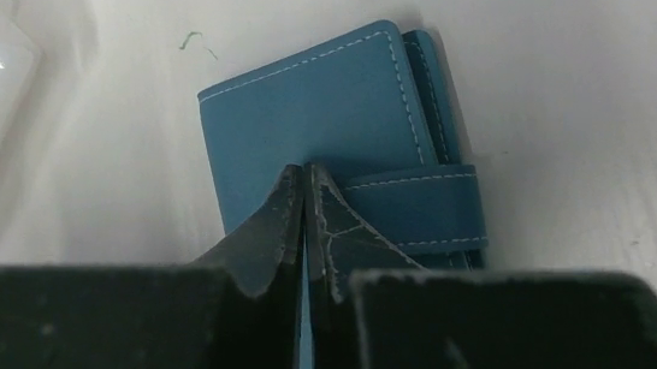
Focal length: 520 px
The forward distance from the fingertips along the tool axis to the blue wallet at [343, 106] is 13 mm.
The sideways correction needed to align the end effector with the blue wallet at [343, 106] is 11 mm to the right.
